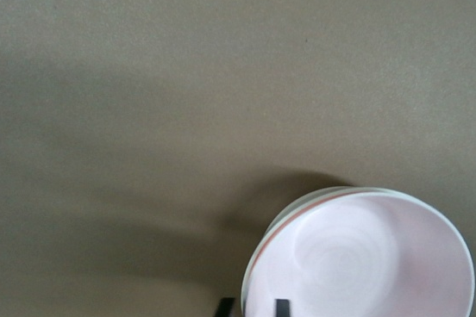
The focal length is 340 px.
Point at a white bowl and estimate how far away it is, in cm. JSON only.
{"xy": [372, 267], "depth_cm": 20.1}
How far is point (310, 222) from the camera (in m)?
0.189
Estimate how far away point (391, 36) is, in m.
0.174
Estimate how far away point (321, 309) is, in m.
0.205
